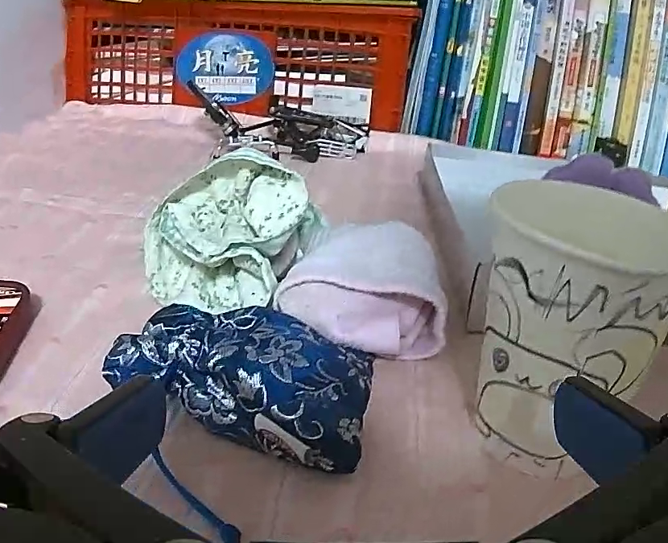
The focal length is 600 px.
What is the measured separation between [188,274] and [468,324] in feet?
0.430

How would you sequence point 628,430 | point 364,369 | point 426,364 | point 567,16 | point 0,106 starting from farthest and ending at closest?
point 567,16, point 0,106, point 426,364, point 364,369, point 628,430

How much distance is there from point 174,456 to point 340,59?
469 mm

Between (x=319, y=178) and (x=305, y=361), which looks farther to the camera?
(x=319, y=178)

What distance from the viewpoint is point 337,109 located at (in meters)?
0.589

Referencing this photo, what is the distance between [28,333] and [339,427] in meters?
0.147

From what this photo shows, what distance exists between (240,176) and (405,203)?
0.171m

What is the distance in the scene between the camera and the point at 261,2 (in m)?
0.539

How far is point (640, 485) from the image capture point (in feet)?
0.234

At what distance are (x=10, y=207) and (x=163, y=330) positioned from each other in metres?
0.216

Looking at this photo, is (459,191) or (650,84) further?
(650,84)

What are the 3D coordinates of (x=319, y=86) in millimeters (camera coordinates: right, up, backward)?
(-15, 184, -581)

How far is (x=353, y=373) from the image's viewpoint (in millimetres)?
212

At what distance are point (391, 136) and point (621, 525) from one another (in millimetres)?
541

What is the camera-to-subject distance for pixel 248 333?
8.26 inches

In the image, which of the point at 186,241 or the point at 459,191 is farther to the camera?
the point at 459,191

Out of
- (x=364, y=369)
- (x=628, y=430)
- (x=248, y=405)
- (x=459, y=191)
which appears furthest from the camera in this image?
(x=459, y=191)

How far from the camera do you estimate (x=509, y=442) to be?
19.8 cm

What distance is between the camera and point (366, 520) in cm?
17.5

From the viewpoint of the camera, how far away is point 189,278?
0.890 ft

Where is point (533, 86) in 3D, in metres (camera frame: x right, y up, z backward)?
(0.216, 0.199, -0.604)

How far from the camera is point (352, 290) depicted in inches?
9.61

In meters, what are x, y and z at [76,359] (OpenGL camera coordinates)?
(-0.106, -0.037, -0.230)
